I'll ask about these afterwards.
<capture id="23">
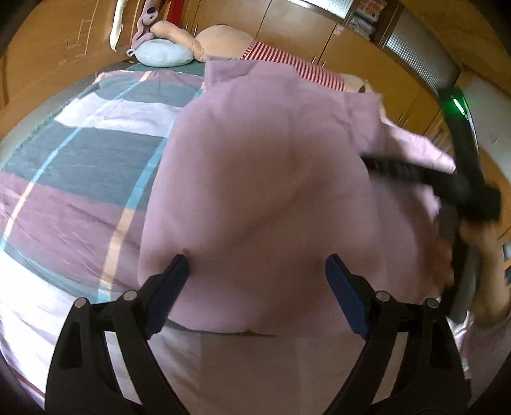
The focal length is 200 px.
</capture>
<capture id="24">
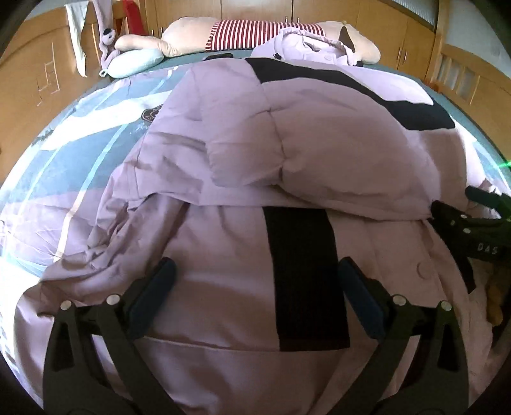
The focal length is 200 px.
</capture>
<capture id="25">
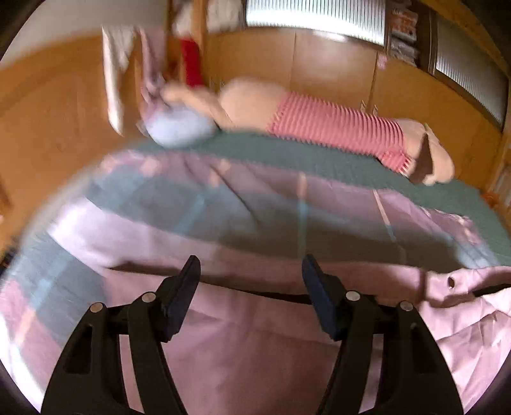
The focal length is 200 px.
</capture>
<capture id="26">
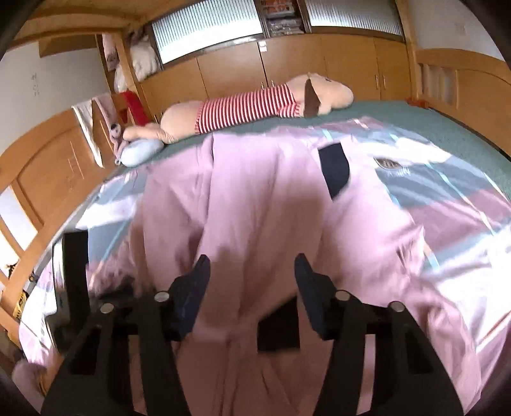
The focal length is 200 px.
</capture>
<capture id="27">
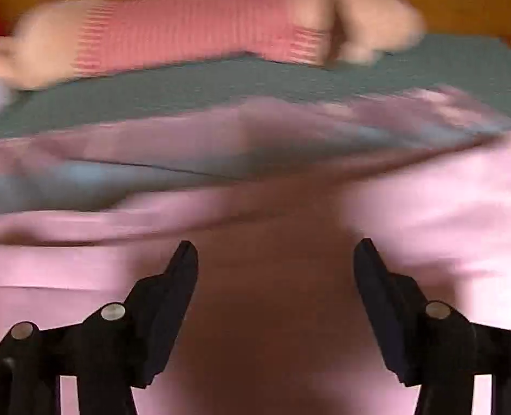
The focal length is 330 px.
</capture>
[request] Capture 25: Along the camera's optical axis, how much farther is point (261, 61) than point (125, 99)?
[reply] Just about 28.9 cm.
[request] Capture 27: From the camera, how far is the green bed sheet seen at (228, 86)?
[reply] Roughly 58.1 cm.
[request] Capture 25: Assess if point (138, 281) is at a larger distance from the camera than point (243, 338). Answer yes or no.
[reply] Yes
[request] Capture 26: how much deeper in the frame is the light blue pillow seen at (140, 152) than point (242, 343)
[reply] About 63.8 cm further away.
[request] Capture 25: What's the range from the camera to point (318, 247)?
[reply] Somewhere near 21.5 cm.
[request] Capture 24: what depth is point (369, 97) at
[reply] 11.2 cm, roughly.
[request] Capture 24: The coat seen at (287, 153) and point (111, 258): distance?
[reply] Approximately 12.0 cm.
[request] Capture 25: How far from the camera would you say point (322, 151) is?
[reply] Approximately 49.8 cm.
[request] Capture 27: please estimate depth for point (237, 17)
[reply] Point (237, 17) sits about 64.3 cm away.
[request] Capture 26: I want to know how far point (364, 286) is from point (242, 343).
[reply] Estimated: 14.2 cm.
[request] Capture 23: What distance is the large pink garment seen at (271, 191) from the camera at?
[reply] Looks like 14.4 cm.
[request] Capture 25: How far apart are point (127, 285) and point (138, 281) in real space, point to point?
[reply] My estimate is 1.5 cm.
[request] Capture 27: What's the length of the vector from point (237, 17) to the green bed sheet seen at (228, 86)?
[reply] The distance is about 19.9 cm.
